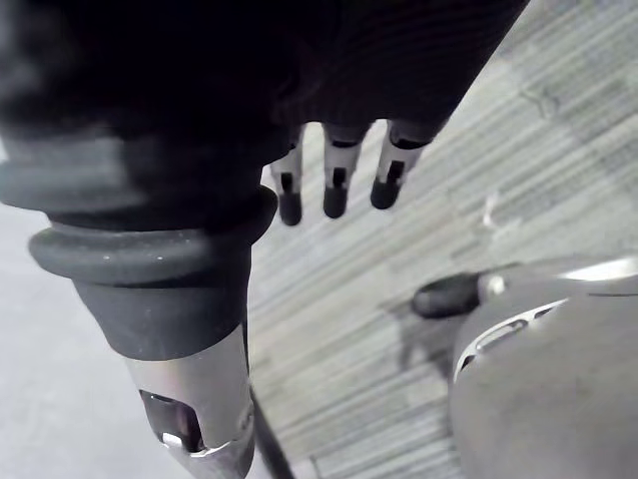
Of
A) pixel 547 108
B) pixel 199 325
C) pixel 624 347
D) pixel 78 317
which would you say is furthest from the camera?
pixel 547 108

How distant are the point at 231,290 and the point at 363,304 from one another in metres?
0.538

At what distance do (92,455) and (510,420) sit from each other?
46.1 cm

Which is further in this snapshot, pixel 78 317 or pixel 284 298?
pixel 284 298

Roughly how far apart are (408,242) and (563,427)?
0.455 meters

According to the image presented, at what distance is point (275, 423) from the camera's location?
2.008 feet

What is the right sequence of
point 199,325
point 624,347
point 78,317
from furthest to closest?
point 78,317 > point 624,347 > point 199,325

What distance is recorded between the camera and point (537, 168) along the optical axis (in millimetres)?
504

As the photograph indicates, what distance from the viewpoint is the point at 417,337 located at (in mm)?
536

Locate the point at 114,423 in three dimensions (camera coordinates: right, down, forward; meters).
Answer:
(-0.278, 0.250, 0.391)

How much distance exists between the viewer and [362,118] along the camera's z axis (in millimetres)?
88

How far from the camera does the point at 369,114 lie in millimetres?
87

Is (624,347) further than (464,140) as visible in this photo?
No

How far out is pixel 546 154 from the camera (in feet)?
1.647

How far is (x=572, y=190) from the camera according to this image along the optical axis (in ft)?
1.582

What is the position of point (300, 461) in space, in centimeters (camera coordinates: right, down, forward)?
(-3.6, 44.2, 58.2)

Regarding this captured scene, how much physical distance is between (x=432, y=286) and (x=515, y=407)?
1.323 feet

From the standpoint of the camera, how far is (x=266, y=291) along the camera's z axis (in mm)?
661

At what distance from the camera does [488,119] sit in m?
0.542

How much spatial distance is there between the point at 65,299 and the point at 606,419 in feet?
1.904

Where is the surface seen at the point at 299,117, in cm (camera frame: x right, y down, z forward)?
(-0.5, -2.9, 7.3)

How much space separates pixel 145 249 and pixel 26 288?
511mm
